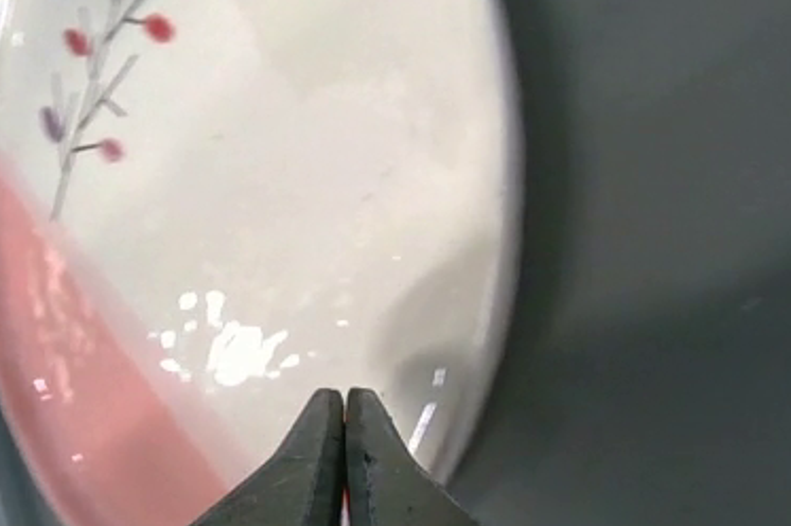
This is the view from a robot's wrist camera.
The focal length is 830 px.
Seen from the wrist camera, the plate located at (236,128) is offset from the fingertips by 25 mm left.
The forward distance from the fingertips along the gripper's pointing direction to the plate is 67 mm.
